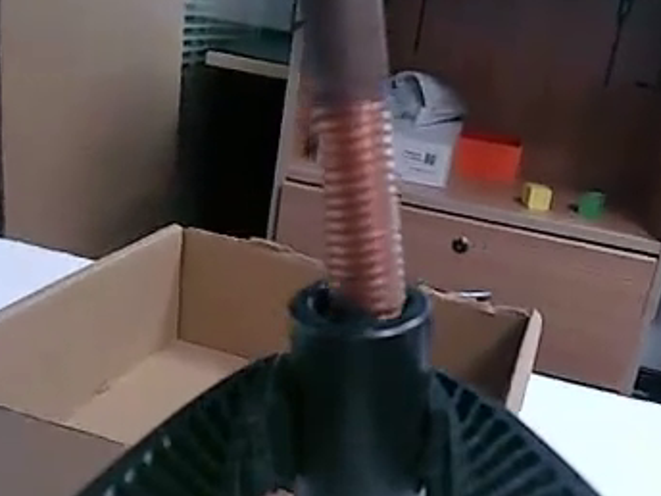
Is pixel 260,400 in excess of 0.16 m from the lens? Answer yes or no. -> no
Of pixel 419,475 and pixel 587,85, is the latter farther from the camera? Answer yes or no. -> yes
closest to cam between pixel 331,298 and pixel 414,56? -> Pixel 331,298, it seems.
Not the pixel distance, the real one: how far is the sleeve @ 362,375 from pixel 587,85? -> Looks like 1.53 m.
What is the depth value of the sleeve @ 362,375? -> 0.12 m or so.
depth of pixel 610,287 -> The depth is 1.33 m.
Please tell me the depth of pixel 496,485 as seen from the camera. -> Close to 0.10 m.
